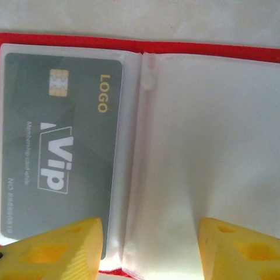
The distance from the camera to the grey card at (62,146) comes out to 10 cm.
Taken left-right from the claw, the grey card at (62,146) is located 4 cm to the left.
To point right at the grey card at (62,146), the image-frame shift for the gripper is up.
